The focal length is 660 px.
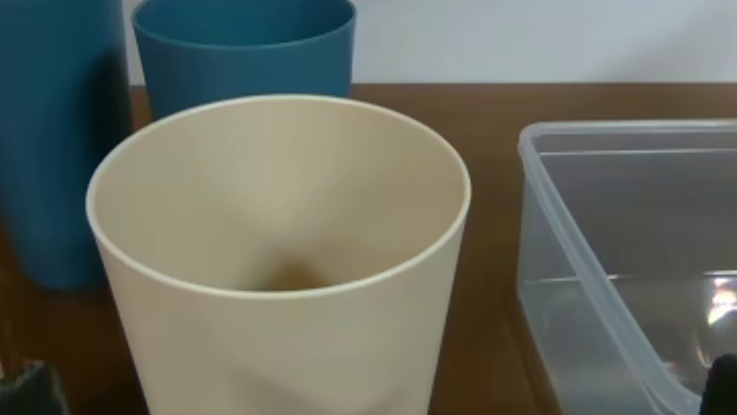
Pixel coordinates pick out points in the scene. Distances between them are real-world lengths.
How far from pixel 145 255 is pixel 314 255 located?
0.06 meters

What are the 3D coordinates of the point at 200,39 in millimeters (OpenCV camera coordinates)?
(-78, -79, 307)

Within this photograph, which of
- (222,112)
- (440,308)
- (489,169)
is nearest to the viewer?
(440,308)

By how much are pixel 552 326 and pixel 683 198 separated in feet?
0.36

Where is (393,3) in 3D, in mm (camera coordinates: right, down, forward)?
(24, -190, 603)

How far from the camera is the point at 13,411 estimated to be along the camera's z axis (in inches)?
3.35

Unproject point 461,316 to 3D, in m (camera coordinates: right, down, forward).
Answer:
(0.052, 0.060, 0.372)

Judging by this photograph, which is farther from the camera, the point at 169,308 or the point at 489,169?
the point at 489,169

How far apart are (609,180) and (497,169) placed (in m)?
0.16

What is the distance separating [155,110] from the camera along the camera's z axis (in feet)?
0.93

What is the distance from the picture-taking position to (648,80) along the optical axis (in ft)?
2.19

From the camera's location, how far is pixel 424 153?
7.19 inches

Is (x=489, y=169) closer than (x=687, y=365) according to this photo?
No

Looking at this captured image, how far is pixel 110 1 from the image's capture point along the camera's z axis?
1.011ft

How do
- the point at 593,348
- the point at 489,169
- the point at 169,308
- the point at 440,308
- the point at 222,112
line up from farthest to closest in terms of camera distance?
1. the point at 489,169
2. the point at 593,348
3. the point at 222,112
4. the point at 440,308
5. the point at 169,308

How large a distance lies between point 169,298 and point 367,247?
0.274 ft

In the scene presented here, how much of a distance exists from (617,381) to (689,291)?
0.567 feet

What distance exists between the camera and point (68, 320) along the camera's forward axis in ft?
1.18

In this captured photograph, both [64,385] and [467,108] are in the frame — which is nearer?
[64,385]

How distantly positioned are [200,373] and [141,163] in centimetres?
5.9

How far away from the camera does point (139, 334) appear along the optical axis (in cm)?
15.6

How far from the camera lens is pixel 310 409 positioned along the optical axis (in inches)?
6.09

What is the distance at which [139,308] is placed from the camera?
0.487 feet
